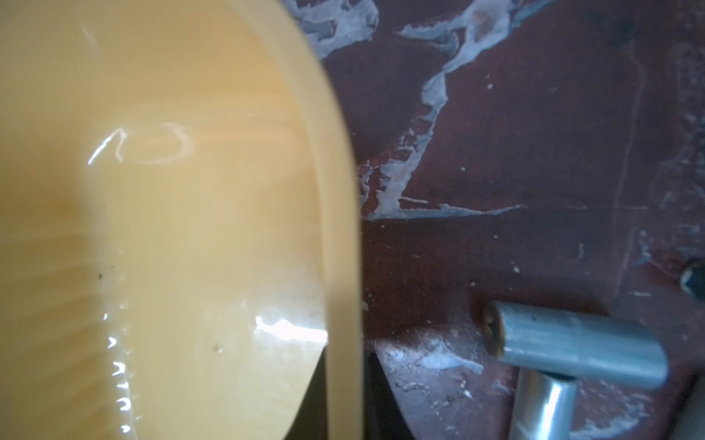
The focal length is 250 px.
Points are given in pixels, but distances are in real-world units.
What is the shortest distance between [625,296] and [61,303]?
9.72 inches

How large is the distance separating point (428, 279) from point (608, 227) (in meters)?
0.07

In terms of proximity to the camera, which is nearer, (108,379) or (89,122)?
(89,122)

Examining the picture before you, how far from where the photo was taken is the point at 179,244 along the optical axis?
120mm

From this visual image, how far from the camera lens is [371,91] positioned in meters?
0.10

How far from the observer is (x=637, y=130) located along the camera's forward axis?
85mm

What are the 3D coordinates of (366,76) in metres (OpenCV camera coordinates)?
(0.008, -0.053, 0.101)

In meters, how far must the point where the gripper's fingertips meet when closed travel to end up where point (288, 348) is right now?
0.04

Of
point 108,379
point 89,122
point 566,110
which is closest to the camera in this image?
point 566,110

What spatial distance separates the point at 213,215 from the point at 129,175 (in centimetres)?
4.6

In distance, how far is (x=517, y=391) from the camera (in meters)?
0.10

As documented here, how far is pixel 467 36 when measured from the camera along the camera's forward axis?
0.09 meters

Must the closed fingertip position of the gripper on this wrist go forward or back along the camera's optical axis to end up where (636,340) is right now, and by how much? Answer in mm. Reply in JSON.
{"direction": "back", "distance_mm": 17}

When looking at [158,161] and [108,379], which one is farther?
[108,379]

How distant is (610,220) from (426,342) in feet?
0.27

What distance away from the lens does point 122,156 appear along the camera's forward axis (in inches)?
4.58

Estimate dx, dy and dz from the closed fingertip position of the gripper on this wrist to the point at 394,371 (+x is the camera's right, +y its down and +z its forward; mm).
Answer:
(22, 16, 19)

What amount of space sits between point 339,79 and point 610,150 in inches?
4.04

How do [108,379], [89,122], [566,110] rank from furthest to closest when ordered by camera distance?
[108,379], [89,122], [566,110]

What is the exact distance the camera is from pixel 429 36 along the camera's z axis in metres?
0.09

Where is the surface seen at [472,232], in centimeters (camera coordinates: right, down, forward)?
(5.1, 0.6, 10.0)

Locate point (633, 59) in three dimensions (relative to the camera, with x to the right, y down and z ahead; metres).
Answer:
(0.097, -0.049, 0.083)

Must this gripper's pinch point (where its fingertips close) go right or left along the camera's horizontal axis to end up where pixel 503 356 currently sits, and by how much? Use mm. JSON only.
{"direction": "right", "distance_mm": 53}

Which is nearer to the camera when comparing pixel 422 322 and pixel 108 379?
pixel 422 322

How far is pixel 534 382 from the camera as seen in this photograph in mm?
90

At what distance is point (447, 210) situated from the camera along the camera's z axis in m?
0.10

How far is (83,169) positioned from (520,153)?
0.633ft
